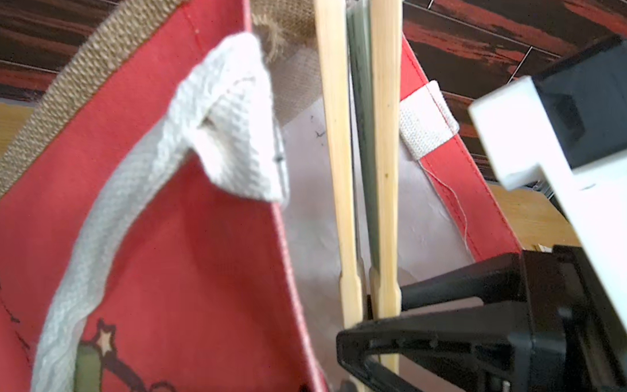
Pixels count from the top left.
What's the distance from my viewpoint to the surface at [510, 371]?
Maybe 4.7 inches.
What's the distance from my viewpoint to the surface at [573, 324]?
Maybe 5.1 inches.
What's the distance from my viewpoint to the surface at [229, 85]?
Maybe 3.0 inches.
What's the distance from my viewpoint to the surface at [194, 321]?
Maybe 3.9 inches.
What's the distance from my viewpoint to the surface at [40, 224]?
Maybe 5.3 inches.
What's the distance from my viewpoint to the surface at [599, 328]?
Maybe 4.9 inches.
